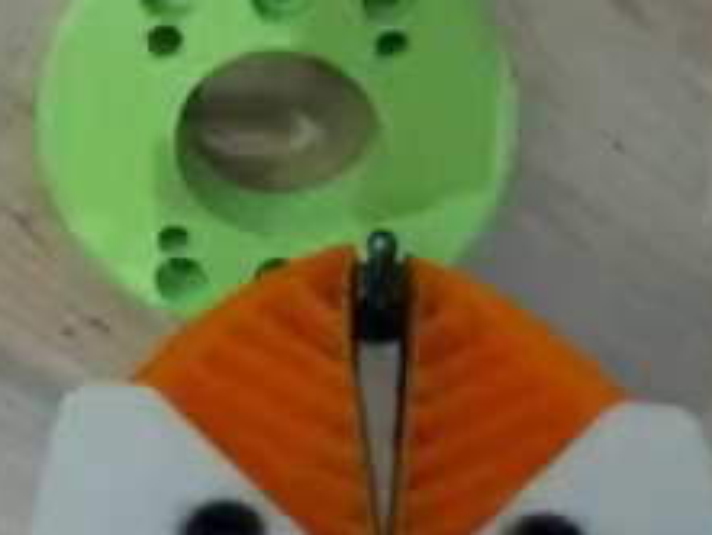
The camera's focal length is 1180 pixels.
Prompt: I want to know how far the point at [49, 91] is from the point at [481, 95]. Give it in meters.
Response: 0.077 meters or so.

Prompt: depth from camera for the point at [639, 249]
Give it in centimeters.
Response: Maybe 25.2 centimeters.

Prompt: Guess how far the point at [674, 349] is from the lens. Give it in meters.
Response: That's 0.265 meters.

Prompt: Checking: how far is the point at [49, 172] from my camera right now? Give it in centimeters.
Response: About 21.8 centimeters from the camera.

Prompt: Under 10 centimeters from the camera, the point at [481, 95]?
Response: No

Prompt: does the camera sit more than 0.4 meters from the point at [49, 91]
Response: No

